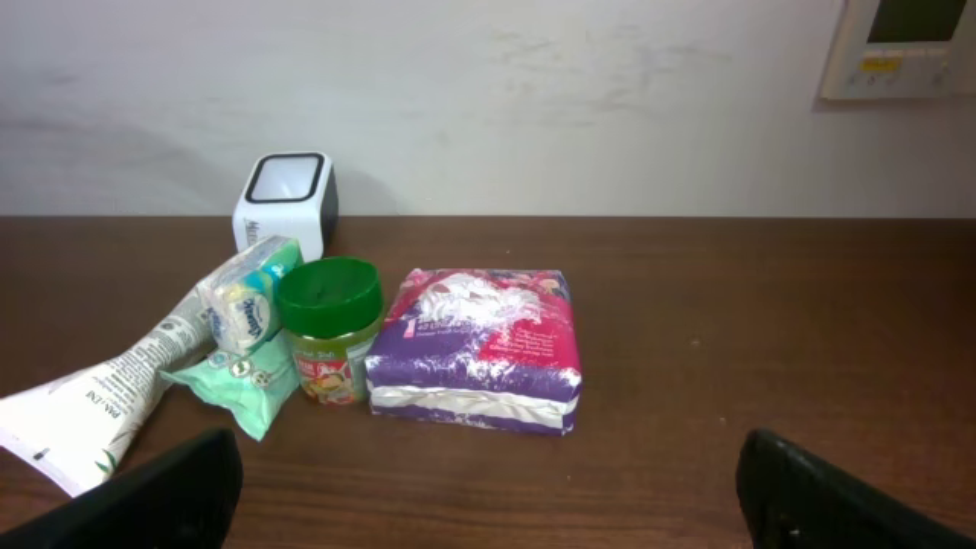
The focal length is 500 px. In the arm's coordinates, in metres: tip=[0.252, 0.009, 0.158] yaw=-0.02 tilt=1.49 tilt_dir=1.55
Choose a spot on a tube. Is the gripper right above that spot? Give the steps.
Tube: at (72, 420)
Going straight down, the gripper lands: below the picture
Error right in the picture ≈ -0.237 m
Error up in the picture ≈ 0.134 m
Picture right, in the arm's axes = (cos(yaw), sin(yaw)) = (cos(-0.02), sin(-0.02)) = (1.000, -0.020)
Picture up, in the arm's axes = (-sin(yaw), cos(yaw)) = (0.020, 1.000)
Move = error right * picture right + error up * picture up = -0.237 * (1.000, -0.020) + 0.134 * (0.020, 1.000) = (-0.234, 0.139) m
Goal = tip + move = (0.252, 0.009) + (-0.234, 0.139) = (0.018, 0.148) m
Distance to move = sqrt((-0.234)^2 + 0.139^2) = 0.272 m
Lined up (within 0.02 m)? 0.272 >= 0.02, so no
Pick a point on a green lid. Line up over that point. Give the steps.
Green lid: at (330, 295)
Going straight down, the gripper lands: below the picture
Error right in the picture ≈ -0.099 m
Error up in the picture ≈ 0.197 m
Picture right, in the arm's axes = (cos(yaw), sin(yaw)) = (cos(-0.02), sin(-0.02)) = (1.000, -0.020)
Picture up, in the arm's axes = (-sin(yaw), cos(yaw)) = (0.020, 1.000)
Move = error right * picture right + error up * picture up = -0.099 * (1.000, -0.020) + 0.197 * (0.020, 1.000) = (-0.095, 0.199) m
Goal = tip + move = (0.252, 0.009) + (-0.095, 0.199) = (0.157, 0.208) m
Distance to move = sqrt((-0.095)^2 + 0.199^2) = 0.221 m
Lined up before the move (within 0.02 m)? 0.221 >= 0.02, so no
